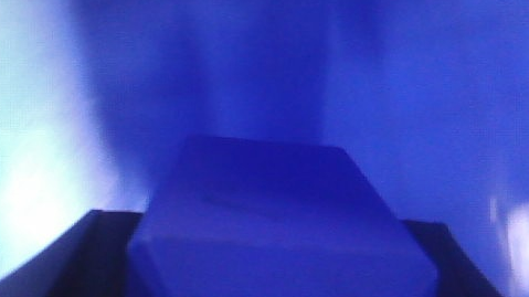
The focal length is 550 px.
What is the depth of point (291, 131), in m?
0.18
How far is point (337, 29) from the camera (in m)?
0.18
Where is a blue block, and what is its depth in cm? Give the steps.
Pixel: (282, 290)
Opposite edges: (127, 282), (435, 282)
Span in the image = 435 - 127 = 308 px
True span ≈ 4.4 cm
Depth = focal length · true span / span in the image = 550 · 4.4 / 308 = 7.9 cm
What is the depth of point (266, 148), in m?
0.15
